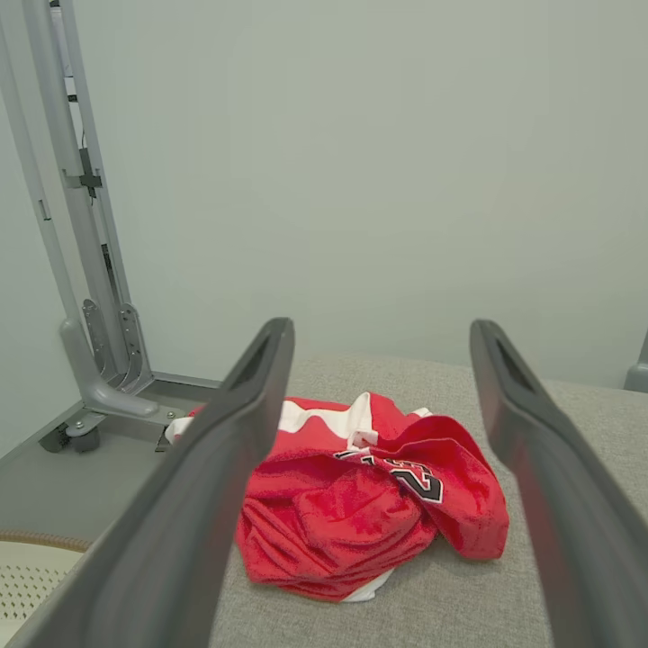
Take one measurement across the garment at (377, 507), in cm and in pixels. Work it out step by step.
Physical span ≈ 11.7 cm
Endpoints: (352, 601), (403, 414)
Span in the image = √((403 − 352)² + (601 − 414)²) = 194 px
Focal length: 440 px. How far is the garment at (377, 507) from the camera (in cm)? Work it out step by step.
Distance = focal length × physical span ÷ span in the image = 440 × 11.7 ÷ 194 = 26.5 cm
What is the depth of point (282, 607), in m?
0.246
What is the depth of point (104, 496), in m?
0.775
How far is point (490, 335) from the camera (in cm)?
10.1
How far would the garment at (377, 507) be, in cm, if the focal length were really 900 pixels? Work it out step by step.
Distance = focal length × physical span ÷ span in the image = 900 × 11.7 ÷ 194 = 54.3 cm
